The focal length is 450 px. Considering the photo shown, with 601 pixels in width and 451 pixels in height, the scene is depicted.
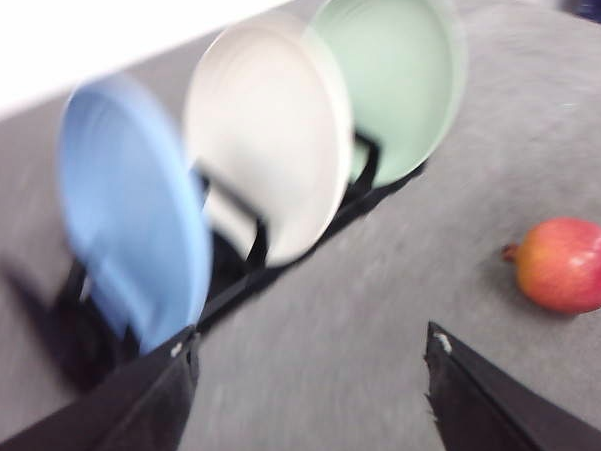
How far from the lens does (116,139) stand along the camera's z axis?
375mm

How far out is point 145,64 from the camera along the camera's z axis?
71.9 cm

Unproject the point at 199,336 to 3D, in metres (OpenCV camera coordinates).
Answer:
(-0.087, 0.096, 0.395)

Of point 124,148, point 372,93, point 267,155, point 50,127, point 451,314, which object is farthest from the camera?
point 50,127

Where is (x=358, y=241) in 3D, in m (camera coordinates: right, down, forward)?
(0.059, 0.016, 0.463)

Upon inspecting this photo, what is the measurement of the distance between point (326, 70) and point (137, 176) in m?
0.170

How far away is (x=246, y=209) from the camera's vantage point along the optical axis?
402mm

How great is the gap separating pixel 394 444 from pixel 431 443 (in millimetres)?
27

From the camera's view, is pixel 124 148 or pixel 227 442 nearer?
pixel 227 442

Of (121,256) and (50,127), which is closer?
(121,256)

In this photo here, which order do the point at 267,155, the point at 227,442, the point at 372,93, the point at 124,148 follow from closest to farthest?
the point at 227,442, the point at 124,148, the point at 267,155, the point at 372,93

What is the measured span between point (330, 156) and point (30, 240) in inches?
13.14

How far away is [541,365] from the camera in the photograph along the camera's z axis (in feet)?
1.189

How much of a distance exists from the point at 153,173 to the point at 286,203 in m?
0.123

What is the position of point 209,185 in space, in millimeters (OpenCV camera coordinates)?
(-86, -38, 434)

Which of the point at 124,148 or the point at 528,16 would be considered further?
the point at 528,16

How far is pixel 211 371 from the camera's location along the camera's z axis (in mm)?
375

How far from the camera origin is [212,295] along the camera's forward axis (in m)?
0.402

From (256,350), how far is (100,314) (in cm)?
13.3

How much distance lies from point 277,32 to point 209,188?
15.4 cm

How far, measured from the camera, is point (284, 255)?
15.86 inches

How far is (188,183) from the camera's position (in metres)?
0.283

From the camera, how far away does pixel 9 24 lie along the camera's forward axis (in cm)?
59.2
